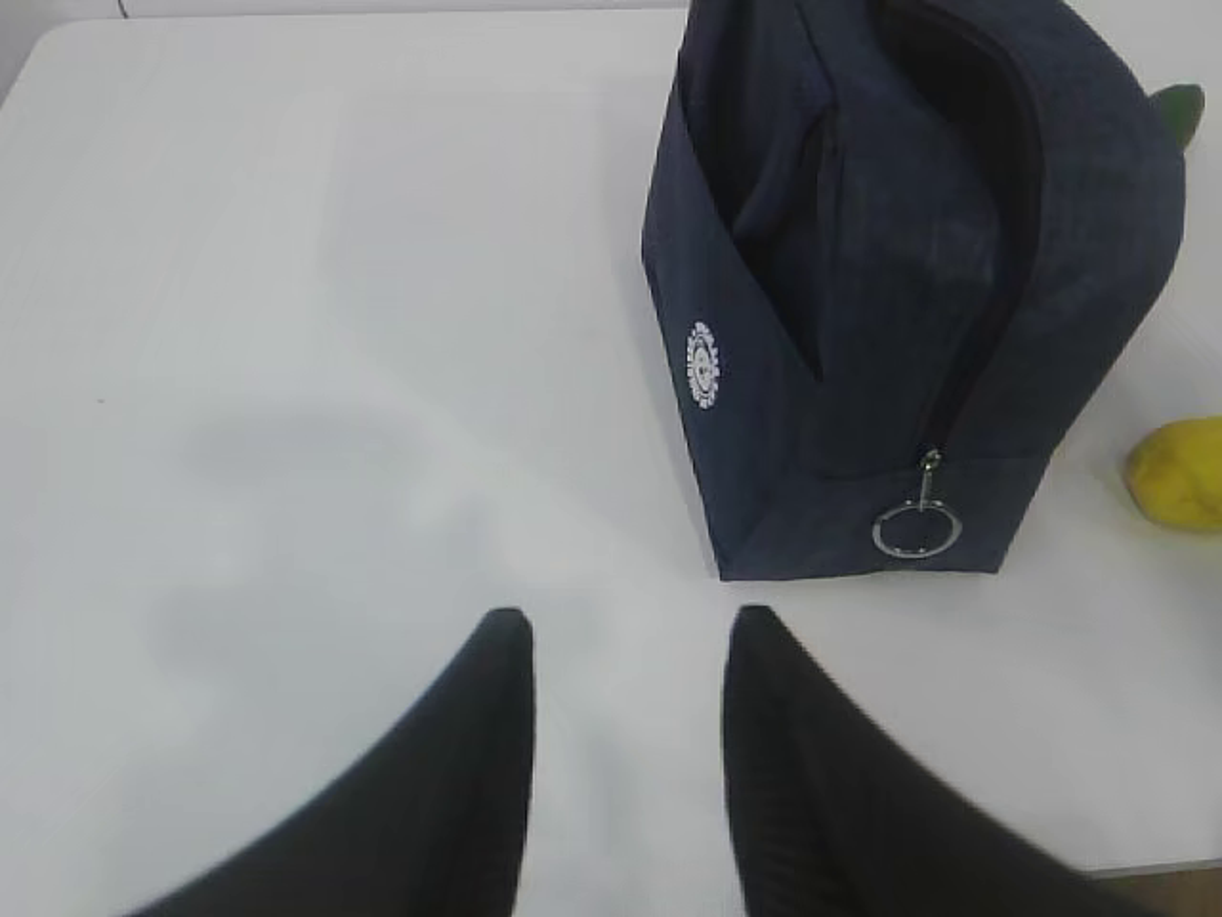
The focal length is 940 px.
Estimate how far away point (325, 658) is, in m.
0.349
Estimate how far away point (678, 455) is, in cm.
41.1
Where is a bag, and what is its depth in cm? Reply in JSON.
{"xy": [841, 287], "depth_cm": 26.6}
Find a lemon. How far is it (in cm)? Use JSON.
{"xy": [1182, 472], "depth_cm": 38.1}
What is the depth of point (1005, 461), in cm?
31.9
